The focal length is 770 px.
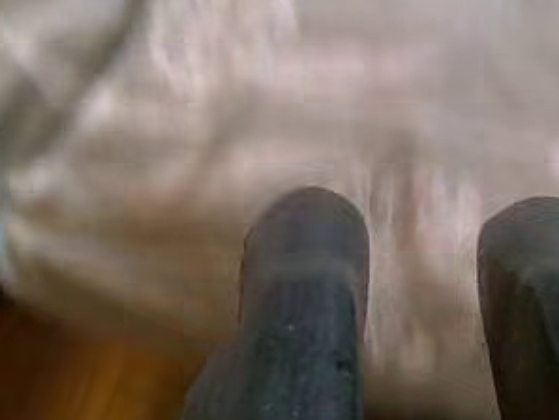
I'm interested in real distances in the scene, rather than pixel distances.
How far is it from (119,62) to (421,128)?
117 millimetres

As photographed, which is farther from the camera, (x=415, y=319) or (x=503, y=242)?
(x=415, y=319)

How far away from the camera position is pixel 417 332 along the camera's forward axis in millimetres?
267

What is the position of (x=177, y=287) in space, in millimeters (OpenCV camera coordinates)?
(-39, 30, 294)

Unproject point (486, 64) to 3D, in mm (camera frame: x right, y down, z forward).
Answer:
(75, -53, 269)

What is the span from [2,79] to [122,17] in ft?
0.168

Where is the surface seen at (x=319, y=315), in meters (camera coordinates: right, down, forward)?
(0.004, 0.010, 0.069)

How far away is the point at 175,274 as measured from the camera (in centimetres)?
29.2

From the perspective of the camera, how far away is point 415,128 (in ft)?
0.882

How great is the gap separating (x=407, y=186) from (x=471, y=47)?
0.058 m

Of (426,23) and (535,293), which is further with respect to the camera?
(426,23)

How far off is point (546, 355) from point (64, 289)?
0.878 feet

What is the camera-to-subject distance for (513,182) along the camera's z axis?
0.259 m

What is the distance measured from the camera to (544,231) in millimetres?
83

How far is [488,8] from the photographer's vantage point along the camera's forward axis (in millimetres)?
274

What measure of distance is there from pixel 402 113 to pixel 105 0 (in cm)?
12.3

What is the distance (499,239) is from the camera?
9.1 centimetres

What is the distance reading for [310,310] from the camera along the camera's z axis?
6.9 cm

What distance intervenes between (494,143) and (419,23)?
0.054 metres

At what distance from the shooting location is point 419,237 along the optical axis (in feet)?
0.865
